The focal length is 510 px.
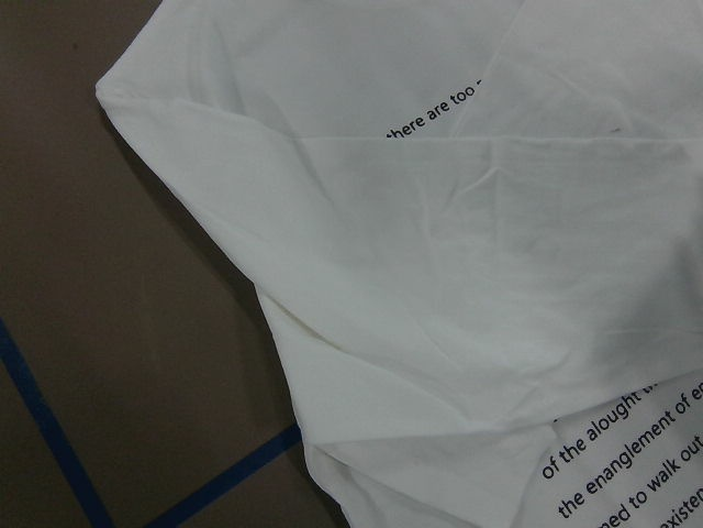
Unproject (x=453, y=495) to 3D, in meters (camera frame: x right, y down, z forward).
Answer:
(0.056, 0.126, 0.283)

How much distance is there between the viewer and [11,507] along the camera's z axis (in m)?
0.267

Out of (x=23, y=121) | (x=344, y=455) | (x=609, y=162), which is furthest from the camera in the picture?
(x=609, y=162)

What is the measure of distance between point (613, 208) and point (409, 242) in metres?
0.142

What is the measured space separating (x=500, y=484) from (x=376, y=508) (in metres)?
0.071

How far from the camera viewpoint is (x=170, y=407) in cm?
28.8

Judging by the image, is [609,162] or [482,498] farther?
[609,162]

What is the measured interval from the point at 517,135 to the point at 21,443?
1.161ft

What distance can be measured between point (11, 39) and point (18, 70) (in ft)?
0.079

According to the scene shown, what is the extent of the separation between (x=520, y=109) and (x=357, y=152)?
4.71 inches

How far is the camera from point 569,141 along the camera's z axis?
1.156 feet

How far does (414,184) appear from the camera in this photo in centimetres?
33.3

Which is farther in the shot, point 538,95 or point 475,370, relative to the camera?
point 538,95

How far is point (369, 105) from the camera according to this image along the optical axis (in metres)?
0.344

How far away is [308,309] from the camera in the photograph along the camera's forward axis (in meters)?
0.297

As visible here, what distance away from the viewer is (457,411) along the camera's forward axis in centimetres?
28.9

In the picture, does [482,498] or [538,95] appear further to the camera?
[538,95]

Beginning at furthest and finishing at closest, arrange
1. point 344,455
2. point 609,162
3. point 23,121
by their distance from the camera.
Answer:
1. point 609,162
2. point 23,121
3. point 344,455

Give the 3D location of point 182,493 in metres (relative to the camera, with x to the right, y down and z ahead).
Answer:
(-0.092, 0.123, 0.278)

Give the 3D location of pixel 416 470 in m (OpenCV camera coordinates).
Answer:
(0.036, 0.113, 0.284)

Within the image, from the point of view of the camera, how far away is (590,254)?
33.3cm

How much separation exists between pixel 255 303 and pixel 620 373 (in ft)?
0.742

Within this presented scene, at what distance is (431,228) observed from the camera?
32.7 centimetres
